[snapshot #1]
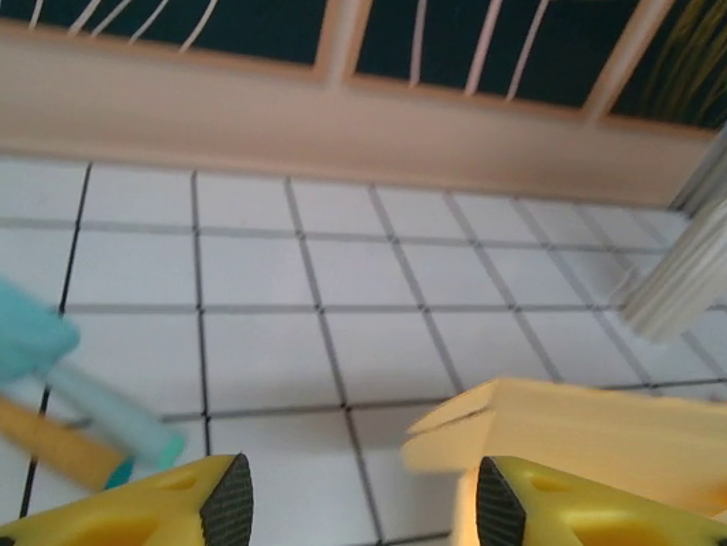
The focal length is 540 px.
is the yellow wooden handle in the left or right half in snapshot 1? Left.
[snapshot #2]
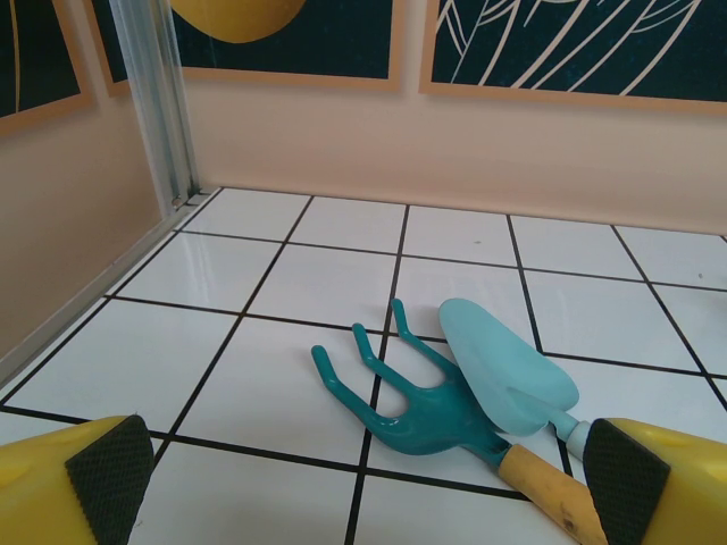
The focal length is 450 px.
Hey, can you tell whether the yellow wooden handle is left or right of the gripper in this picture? Right.
